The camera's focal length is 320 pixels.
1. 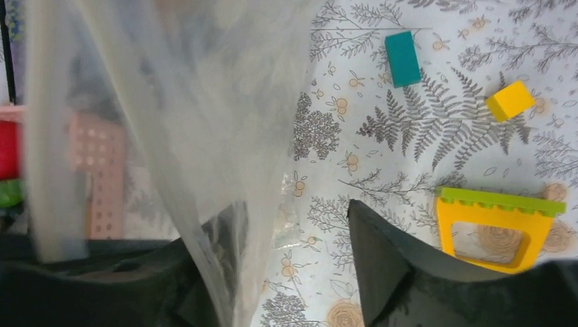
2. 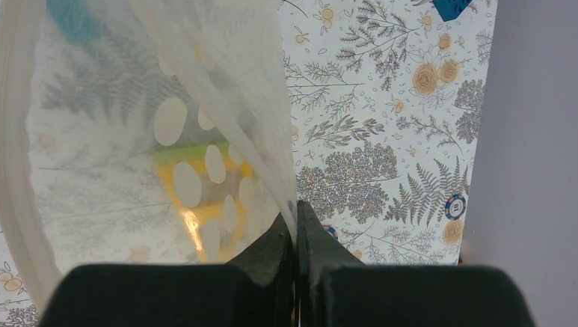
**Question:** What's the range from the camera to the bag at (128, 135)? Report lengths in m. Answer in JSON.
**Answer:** {"value_m": 0.305}

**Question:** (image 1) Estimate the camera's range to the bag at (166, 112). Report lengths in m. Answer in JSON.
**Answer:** {"value_m": 0.386}

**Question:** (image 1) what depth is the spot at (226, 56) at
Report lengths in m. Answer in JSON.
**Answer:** {"value_m": 0.350}

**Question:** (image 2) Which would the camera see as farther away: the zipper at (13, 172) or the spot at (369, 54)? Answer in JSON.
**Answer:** {"value": "spot at (369, 54)"}

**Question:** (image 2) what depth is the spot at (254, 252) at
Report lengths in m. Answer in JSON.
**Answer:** {"value_m": 0.088}

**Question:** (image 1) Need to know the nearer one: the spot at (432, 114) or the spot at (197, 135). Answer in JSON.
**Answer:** {"value": "spot at (432, 114)"}

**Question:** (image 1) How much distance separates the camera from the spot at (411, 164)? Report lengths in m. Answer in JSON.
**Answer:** {"value_m": 0.315}

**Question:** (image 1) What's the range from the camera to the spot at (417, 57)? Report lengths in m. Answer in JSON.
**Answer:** {"value_m": 0.318}

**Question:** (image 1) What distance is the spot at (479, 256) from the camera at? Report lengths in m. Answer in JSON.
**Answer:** {"value_m": 0.294}

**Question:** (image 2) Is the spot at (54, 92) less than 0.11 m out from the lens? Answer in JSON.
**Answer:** {"value": false}

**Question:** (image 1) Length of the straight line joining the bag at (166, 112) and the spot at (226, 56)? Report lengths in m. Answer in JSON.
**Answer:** {"value_m": 0.101}

